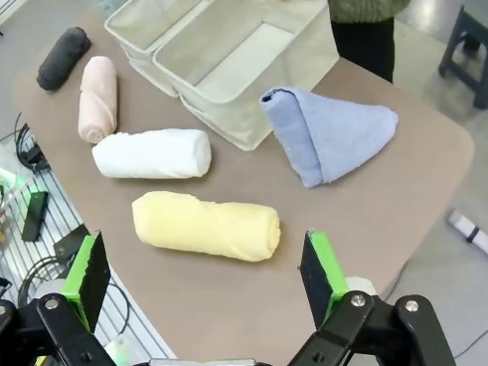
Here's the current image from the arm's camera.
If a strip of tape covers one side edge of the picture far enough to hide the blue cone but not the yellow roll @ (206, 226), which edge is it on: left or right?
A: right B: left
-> A
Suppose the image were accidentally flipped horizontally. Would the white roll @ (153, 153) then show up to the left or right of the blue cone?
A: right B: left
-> A
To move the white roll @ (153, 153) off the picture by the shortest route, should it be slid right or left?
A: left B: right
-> A
